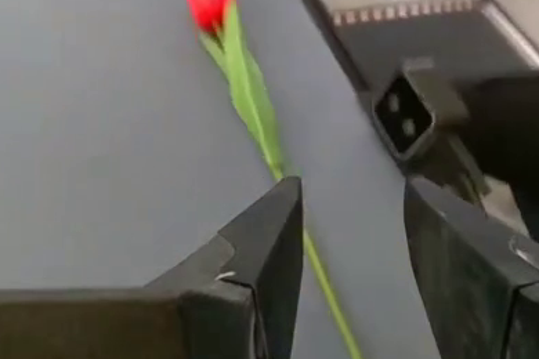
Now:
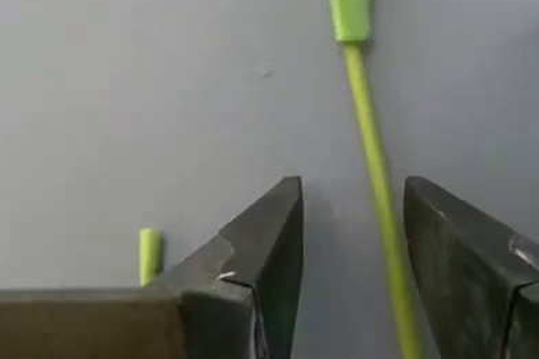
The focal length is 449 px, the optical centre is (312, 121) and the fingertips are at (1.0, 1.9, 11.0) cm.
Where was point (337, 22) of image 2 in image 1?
[266, 155]
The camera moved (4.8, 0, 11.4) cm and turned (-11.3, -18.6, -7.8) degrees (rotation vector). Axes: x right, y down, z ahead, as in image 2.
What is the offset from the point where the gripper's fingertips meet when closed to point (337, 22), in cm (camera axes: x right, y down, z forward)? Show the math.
In image 1: (266, 155)
Lens distortion: small
Corrected for the turn = (266, 155) rotated by (11.3, 18.6, 7.8) degrees = (416, 69)
Disparity in x = 416 - 337 = 79 px
Pixels from centre = 416 - 312 = 104 px
Depth = (focal length * move right - pixels from centre * move ahead) / disparity = (449 * 4.8 - 104 * 11.4) / 79 = (2155.2 - 1185.6) / 79 = 969.6 / 79 = 12.3 cm
Right of the camera = (x - centre x) * depth / focal length = (337 - 312) * 12.3 / 449 = 0.7 cm
Down from the camera = (y - centre y) * depth / focal length = (22 - 121) * 12.3 / 449 = -2.7 cm
From the fingertips = (right, down, depth) - fingertips = (0.7, -2.7, 12.3) - (1.0, 1.9, 11.0) = (-0.3, -4.6, 1.3) cm
Between the fingers? no
